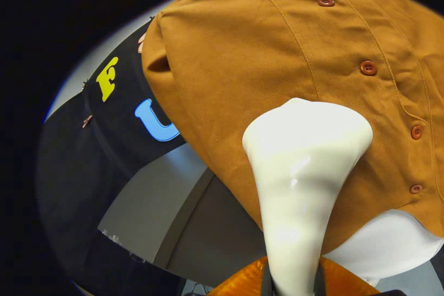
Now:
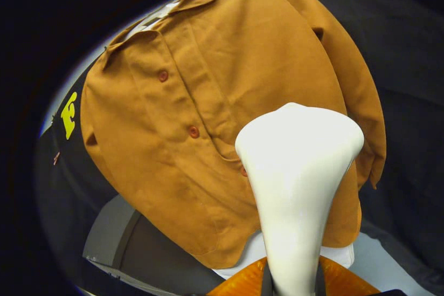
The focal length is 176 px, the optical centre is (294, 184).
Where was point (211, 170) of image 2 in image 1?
[380, 122]
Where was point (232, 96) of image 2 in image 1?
[420, 51]
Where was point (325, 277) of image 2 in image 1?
on the gripper
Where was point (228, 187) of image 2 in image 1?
[391, 148]
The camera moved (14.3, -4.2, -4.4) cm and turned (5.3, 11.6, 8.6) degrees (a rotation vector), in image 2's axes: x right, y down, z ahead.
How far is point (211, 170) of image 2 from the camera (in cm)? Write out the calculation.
Same point in image 1: (380, 122)
Lens distortion: too large to triangulate
Estimated depth ≈ 20.3 cm
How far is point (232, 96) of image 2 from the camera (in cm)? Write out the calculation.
Same point in image 1: (420, 51)
Lens distortion: too large to triangulate
Estimated depth ≈ 15.7 cm
